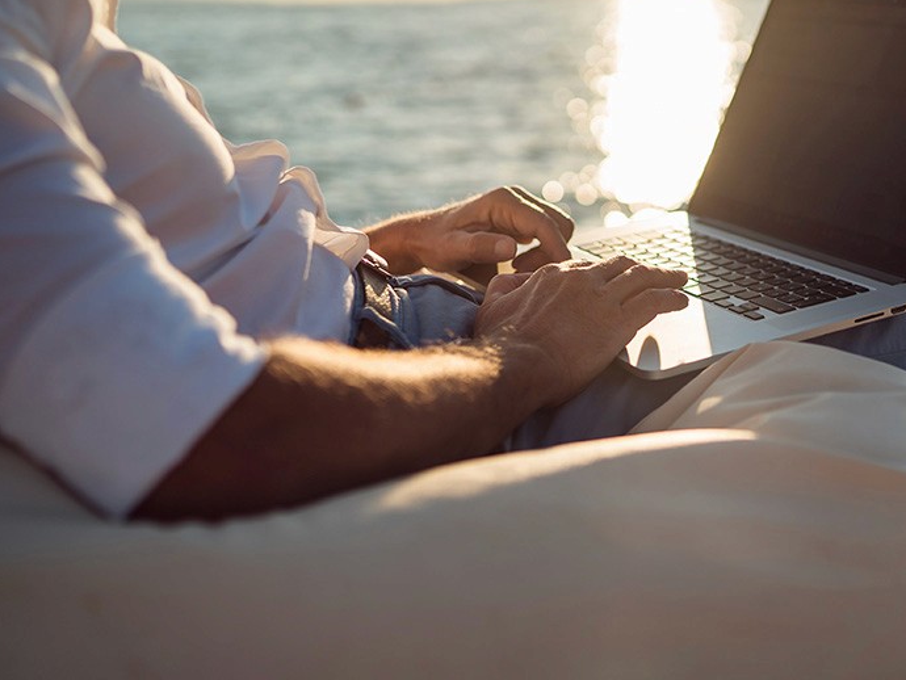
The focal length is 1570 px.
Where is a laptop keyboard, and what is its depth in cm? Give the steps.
Position in the image: (729, 271)
Edges: (579, 247), (867, 289)
Size in the image = sqrt((867 - 579)^2 + (289 - 247)^2) = 291 px
Actual size: about 23.7 cm
Distance = focal length * actual size / size in the image = 1570 * 23.7 / 291 = 127.9 cm
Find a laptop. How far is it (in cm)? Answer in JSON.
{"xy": [837, 167], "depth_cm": 133.2}
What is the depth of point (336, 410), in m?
0.876
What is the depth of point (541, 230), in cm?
127.7
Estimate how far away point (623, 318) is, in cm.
108.3
